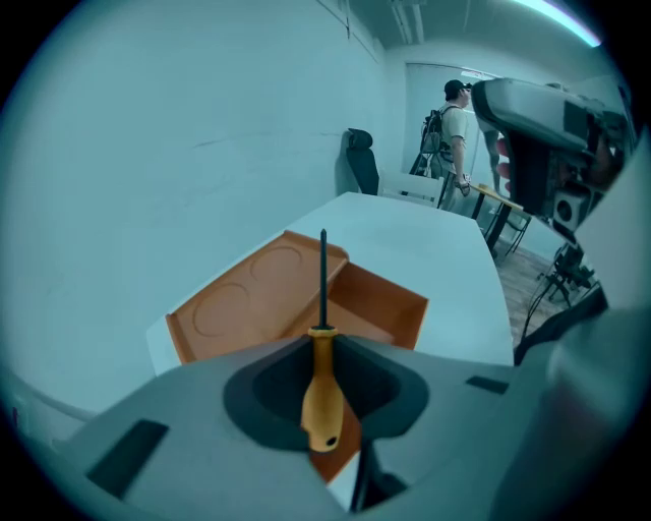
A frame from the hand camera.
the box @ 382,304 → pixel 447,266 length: 20.8 cm.
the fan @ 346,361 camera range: Can't see any fan.
